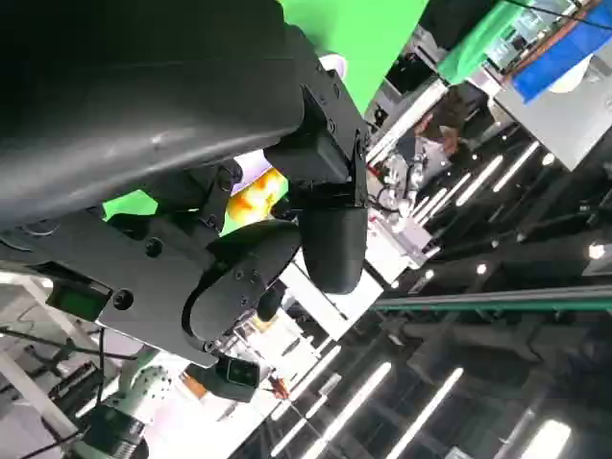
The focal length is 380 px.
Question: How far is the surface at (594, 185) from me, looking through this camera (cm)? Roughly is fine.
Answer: around 378 cm

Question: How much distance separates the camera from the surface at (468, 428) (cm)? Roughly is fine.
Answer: around 280 cm

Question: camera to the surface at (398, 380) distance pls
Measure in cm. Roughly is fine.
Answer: around 388 cm

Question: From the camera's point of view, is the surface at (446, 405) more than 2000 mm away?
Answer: yes

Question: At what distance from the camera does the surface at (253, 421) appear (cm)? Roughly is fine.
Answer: around 244 cm

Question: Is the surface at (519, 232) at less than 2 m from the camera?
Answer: no

